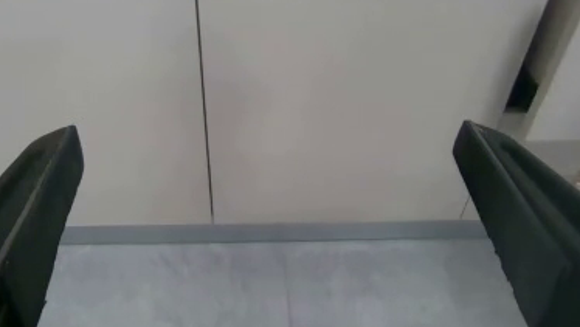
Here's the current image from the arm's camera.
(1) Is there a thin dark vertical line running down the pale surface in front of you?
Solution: Yes, there is.
(2) depth from camera for the grey floor located at [252, 313]
Reply in plain English.
Solution: The z-distance from the camera to the grey floor located at [252, 313] is 87.9 cm.
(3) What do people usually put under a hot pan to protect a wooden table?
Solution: A trivet or heatproof mat.
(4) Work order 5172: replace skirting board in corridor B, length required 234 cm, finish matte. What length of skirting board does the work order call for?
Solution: 234 cm
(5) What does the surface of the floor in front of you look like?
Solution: It is grey with faint, cloudy mottling.
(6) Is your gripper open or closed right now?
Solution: The gripper is open, with its two fingers wide apart.
